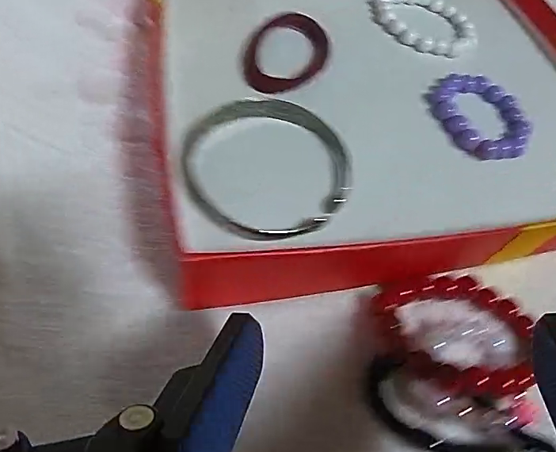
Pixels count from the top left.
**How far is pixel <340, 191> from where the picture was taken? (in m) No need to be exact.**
0.18 m

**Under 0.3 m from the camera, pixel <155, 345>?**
yep

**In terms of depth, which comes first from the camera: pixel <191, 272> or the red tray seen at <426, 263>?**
pixel <191, 272>

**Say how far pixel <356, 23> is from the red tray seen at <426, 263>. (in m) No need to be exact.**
0.16 m

